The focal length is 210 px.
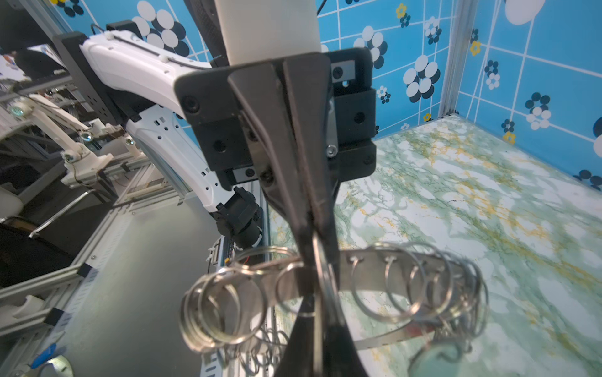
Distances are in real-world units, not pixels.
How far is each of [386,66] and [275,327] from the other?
2.413ft

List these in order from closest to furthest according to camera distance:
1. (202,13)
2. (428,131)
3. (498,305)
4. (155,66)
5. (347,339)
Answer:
(347,339)
(202,13)
(155,66)
(498,305)
(428,131)

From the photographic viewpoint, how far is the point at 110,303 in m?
0.49

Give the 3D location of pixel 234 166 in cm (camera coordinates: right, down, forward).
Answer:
(-5.0, -0.9, 12.7)

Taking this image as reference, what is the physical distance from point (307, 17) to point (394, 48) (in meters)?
0.68

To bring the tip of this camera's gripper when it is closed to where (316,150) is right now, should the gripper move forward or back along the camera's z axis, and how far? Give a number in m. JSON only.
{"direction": "back", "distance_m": 0.025}

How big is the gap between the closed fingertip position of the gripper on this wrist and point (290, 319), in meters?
0.35

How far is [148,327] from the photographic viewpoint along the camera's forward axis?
43.3cm

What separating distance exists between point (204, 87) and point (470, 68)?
0.86 m

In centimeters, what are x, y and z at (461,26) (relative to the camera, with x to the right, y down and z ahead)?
(43.6, -44.6, 64.5)

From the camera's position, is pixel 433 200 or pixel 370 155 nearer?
pixel 370 155

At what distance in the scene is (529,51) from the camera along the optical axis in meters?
0.52

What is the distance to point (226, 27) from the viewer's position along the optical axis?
105 mm

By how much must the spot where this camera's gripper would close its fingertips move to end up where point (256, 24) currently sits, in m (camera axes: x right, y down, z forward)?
(-0.030, -0.125, 0.012)

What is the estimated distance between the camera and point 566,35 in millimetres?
448

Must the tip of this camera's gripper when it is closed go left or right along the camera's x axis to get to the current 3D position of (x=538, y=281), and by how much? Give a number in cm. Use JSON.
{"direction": "right", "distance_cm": 36.9}

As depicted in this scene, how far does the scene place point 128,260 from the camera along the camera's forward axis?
0.58 meters

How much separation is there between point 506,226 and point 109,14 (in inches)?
38.29

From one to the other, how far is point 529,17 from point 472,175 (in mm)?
371

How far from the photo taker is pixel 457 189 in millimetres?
522

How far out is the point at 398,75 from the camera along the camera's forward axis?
0.71m

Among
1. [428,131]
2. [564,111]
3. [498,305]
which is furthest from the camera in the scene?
[428,131]

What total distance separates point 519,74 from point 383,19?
15.32 inches

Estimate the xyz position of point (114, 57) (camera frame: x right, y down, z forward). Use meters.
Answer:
(-0.260, -0.148, 0.269)

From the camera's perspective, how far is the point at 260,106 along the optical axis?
3.25 inches

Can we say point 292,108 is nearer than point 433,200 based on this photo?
Yes

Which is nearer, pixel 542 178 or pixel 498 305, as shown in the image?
pixel 498 305
